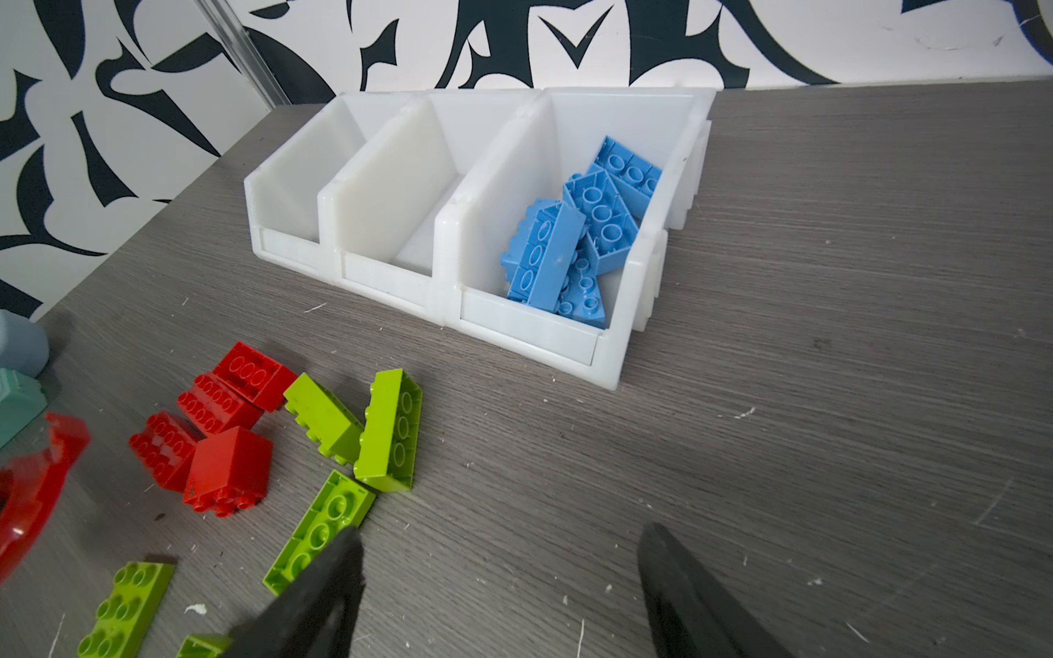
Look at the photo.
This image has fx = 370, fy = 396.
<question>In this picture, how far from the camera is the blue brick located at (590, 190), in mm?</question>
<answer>around 253 millimeters</answer>
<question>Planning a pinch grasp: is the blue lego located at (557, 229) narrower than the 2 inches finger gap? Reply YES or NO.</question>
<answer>YES</answer>
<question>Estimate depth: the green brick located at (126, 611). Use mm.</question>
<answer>around 223 millimeters</answer>
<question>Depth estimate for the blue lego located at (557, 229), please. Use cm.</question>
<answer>around 22.7 centimeters</answer>
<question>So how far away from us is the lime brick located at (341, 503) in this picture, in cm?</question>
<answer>around 22.5 centimeters</answer>
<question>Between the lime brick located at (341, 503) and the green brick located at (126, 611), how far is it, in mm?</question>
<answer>around 143 millimeters</answer>
